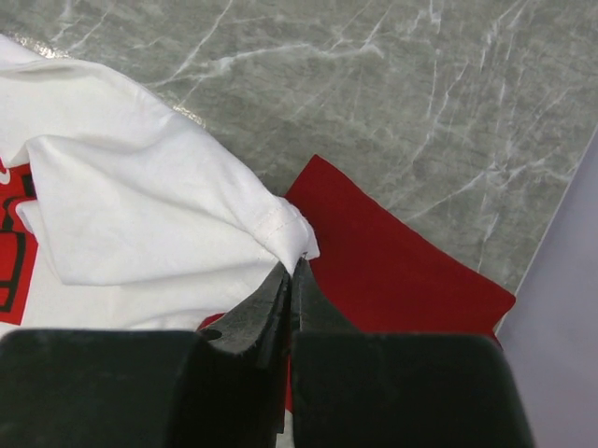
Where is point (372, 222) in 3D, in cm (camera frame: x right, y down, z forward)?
(6.1, 0.1, 34.0)

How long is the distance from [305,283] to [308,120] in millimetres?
263

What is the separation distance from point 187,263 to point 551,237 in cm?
37.4

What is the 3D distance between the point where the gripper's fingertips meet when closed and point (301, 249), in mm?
11

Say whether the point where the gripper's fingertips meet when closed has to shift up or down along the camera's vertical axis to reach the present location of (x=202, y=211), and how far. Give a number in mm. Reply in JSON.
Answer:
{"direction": "up", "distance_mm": 24}

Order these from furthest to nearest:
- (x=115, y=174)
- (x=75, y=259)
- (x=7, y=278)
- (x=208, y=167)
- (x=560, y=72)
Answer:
(x=560, y=72) > (x=7, y=278) > (x=75, y=259) > (x=115, y=174) > (x=208, y=167)

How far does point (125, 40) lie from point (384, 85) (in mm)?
240

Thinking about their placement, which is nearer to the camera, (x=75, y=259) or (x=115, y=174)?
(x=115, y=174)

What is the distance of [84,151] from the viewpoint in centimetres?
23.2

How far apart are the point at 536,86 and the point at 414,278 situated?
23.3 cm

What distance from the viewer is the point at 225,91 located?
0.34m

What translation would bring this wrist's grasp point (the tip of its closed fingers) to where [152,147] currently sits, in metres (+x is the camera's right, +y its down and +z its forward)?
(-0.087, -0.064, 0.071)

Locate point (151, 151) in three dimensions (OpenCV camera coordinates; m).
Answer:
(-0.091, -0.042, 0.216)

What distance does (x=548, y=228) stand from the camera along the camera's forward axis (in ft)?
1.27

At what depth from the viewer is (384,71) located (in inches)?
13.84

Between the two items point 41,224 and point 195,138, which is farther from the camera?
point 41,224

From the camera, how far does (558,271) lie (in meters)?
0.38

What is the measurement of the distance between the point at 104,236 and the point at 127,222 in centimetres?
2.2

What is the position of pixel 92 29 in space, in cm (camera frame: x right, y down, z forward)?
(-19.0, -17.1, 32.1)

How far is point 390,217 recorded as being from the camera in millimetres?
347

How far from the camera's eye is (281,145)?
34.8 cm

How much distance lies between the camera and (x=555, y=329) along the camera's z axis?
13.95 inches

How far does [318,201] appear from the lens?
333 millimetres

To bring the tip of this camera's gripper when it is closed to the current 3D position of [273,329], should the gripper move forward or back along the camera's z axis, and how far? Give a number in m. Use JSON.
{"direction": "back", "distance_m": 0.067}

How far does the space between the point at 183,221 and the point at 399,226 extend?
211mm

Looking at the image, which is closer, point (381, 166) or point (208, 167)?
point (208, 167)

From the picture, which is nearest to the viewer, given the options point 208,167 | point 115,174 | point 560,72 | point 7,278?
point 208,167
